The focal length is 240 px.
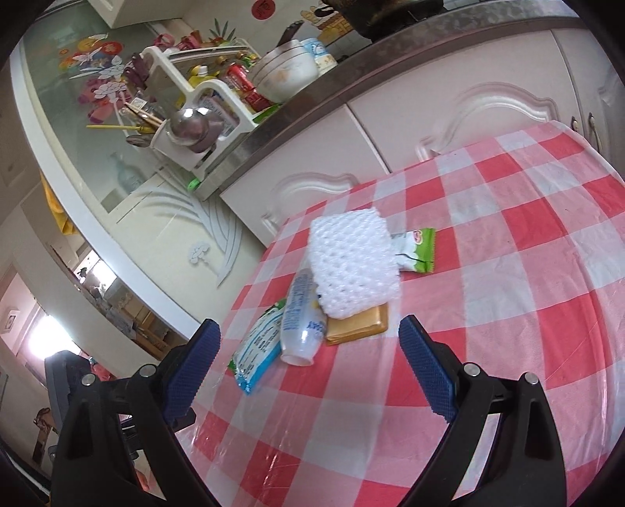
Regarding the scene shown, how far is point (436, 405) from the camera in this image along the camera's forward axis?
6.5 centimetres

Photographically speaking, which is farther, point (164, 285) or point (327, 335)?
point (164, 285)

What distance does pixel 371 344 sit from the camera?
0.595 ft

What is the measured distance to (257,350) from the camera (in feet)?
0.78

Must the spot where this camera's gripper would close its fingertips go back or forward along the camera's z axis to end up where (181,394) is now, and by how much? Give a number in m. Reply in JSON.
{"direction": "back", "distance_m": 0.063}

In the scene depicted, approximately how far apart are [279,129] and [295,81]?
3.72 inches

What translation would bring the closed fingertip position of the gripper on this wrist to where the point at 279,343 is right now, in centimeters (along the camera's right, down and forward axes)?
(-3.3, 5.9, 11.2)

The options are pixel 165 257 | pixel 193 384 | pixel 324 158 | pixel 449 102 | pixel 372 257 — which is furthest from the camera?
pixel 165 257

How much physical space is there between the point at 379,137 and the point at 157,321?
2530mm

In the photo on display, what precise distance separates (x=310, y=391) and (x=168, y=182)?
62.3cm

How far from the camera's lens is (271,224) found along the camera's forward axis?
0.59 meters

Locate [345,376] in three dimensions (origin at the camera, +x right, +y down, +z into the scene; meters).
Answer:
(0.029, 0.098, 0.173)

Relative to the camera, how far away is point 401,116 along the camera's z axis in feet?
1.00

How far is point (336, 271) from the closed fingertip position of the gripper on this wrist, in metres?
0.05

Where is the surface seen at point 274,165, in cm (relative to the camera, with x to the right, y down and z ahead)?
(-7.1, -18.2, 45.9)

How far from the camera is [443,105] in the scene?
0.26 m

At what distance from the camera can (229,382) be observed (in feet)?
0.84

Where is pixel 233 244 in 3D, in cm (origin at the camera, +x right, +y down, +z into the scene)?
(-22.2, -3.0, 67.6)

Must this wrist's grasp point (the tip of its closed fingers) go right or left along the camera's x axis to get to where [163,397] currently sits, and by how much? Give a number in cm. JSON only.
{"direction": "left", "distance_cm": 4.9}

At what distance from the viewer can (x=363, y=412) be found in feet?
0.46

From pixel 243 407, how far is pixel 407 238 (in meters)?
0.24

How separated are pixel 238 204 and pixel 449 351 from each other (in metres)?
0.58

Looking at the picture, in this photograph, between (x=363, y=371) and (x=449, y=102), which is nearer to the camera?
(x=363, y=371)

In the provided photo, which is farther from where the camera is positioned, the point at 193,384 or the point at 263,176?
the point at 263,176

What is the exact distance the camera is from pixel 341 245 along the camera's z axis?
17.0cm

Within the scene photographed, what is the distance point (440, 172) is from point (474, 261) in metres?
0.18

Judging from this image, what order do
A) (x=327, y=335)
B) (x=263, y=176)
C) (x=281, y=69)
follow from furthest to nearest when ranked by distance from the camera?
(x=263, y=176) > (x=281, y=69) > (x=327, y=335)
